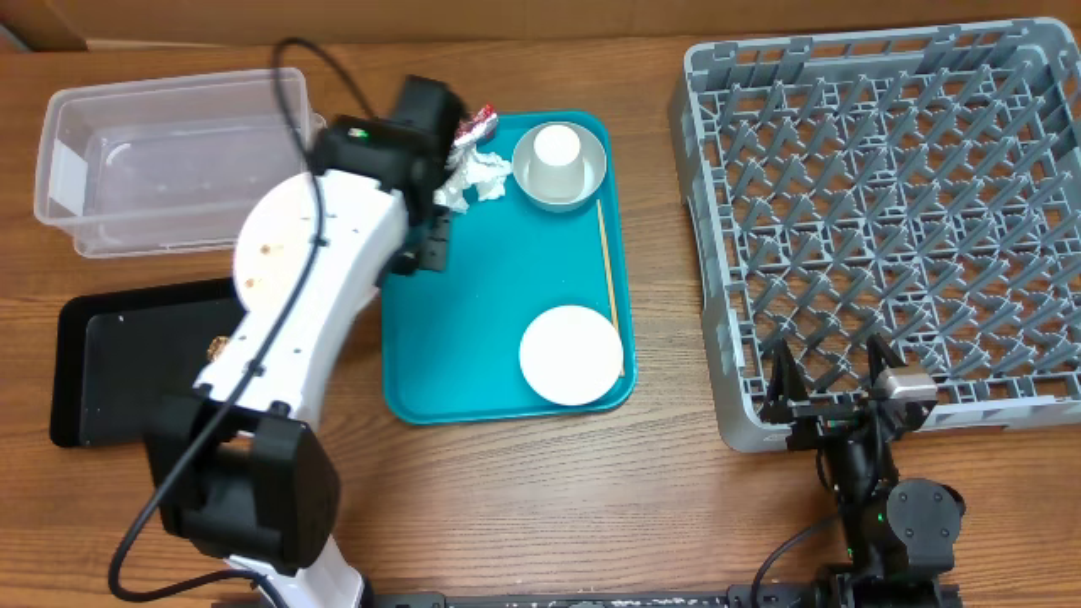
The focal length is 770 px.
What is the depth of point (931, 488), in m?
0.596
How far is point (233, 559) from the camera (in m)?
0.512
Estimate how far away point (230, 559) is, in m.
0.515
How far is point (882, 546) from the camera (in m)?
0.624
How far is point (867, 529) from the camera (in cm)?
63.3
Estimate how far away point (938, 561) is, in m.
0.575
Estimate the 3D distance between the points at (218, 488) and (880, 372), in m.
0.601
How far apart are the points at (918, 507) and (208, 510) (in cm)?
50.7
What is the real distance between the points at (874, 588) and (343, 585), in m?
0.445
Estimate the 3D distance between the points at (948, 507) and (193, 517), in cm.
53.8
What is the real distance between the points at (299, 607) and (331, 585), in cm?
3.2
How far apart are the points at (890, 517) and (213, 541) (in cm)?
48.2
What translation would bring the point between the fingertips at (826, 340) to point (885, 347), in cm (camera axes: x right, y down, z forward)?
5.2, 0.6, -1.4
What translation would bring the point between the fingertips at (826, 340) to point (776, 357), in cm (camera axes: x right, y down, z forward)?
-5.1, 1.6, -0.7
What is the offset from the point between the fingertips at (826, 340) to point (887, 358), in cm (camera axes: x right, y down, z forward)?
5.1, 1.7, -1.8
